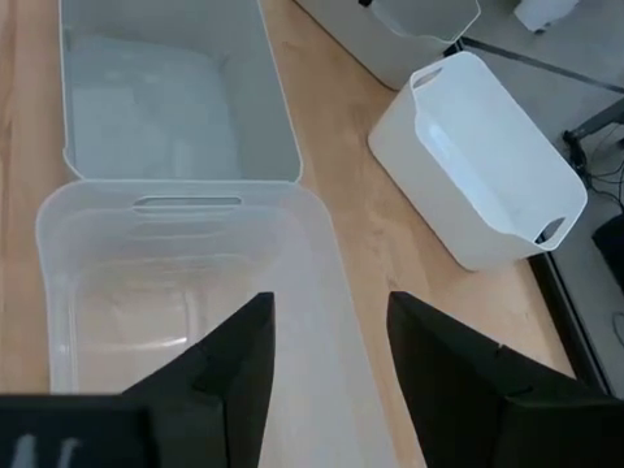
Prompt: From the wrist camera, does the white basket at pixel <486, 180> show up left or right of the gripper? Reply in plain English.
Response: Going by the photo, right.

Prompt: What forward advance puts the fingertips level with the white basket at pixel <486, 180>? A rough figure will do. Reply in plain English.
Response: The white basket at pixel <486, 180> is 15 inches ahead.

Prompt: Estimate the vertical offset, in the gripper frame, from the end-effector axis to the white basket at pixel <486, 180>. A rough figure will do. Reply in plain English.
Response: The gripper's vertical error to the white basket at pixel <486, 180>, expressed in its own frame, is 2 inches down.

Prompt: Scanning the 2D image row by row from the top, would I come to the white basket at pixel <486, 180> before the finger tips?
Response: Yes.

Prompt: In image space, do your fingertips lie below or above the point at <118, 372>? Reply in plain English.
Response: The fingertips appear above the point at <118, 372> in the picture.

